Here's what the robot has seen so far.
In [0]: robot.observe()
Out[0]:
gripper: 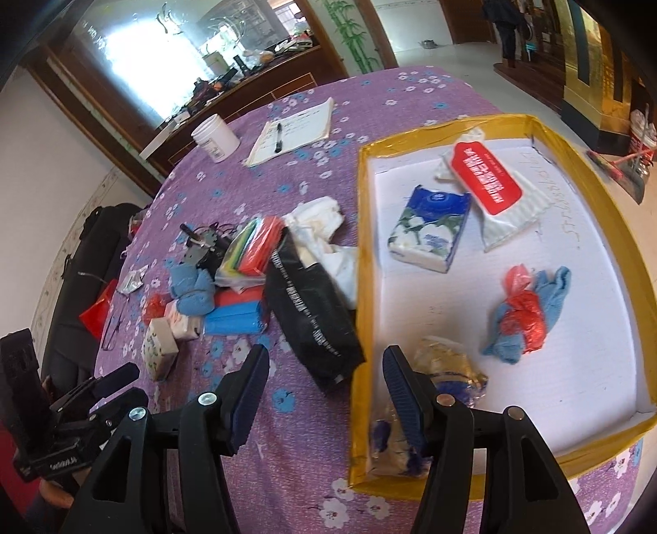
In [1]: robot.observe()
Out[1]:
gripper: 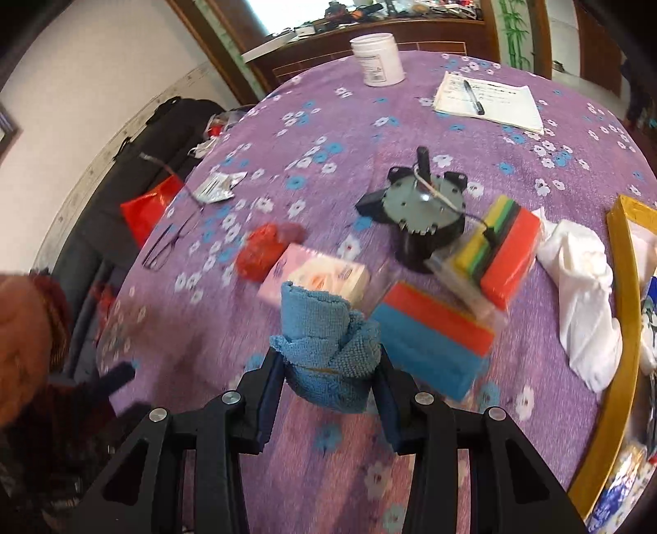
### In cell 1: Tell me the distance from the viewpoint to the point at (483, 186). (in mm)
196 millimeters

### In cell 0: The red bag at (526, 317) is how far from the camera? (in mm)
115 millimeters

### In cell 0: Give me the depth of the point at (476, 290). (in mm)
168 millimeters

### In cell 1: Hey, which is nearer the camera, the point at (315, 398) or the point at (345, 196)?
the point at (315, 398)

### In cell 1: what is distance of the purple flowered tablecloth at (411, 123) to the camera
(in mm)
278 millimeters

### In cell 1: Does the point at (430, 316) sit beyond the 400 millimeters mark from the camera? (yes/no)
no

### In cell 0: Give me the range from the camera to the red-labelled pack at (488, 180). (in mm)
169 millimeters

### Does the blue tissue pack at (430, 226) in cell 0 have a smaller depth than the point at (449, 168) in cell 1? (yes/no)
yes

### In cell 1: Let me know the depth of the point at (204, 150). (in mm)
960 millimeters

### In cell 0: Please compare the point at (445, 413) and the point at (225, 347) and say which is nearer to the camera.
the point at (445, 413)

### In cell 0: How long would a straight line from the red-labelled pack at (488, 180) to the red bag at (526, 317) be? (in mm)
122 millimeters

